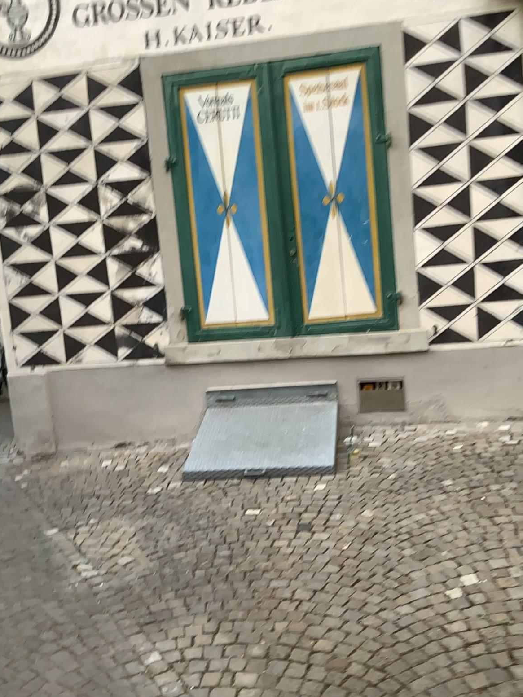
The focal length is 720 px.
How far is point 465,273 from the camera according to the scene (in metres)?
4.92

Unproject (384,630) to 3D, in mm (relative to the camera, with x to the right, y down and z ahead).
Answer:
(462, 1057, 2700)

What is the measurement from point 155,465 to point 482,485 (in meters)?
2.22

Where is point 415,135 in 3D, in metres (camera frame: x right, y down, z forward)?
(1.05, -1.46, 4.96)

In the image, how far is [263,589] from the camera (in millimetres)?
3126

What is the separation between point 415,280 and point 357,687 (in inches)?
124

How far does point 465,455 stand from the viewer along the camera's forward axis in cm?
435

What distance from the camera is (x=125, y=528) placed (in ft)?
13.0

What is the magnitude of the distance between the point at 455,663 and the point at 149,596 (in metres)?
1.37

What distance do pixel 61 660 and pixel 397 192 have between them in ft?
11.8

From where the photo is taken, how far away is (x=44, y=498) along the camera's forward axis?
4518mm

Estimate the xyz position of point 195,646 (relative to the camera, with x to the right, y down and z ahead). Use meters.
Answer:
(-0.25, 1.14, 2.75)

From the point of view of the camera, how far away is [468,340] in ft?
16.3

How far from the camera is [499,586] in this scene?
288cm

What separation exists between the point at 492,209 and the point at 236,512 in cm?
267

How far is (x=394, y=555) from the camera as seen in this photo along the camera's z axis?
3258 mm

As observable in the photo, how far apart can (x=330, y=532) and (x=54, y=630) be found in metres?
1.38

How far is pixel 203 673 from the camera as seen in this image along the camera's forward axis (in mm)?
2578
